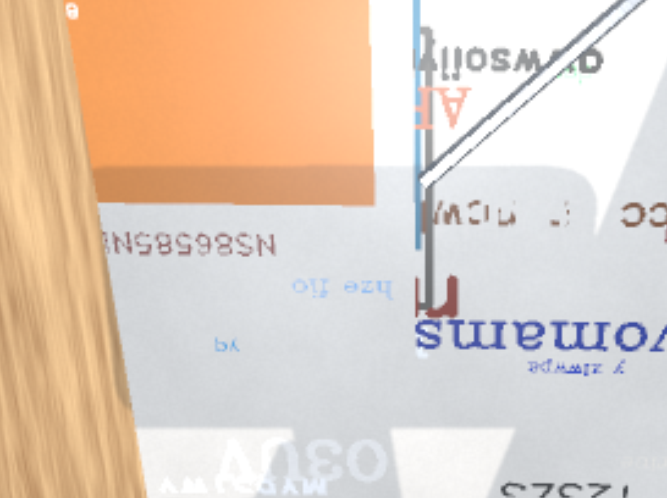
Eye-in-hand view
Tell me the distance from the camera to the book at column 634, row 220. approx. 0.135 m
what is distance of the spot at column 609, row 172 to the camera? approx. 0.133 m
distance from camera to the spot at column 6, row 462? approx. 0.195 m
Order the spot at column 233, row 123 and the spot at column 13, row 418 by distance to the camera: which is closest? the spot at column 233, row 123
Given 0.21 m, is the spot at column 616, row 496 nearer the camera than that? yes
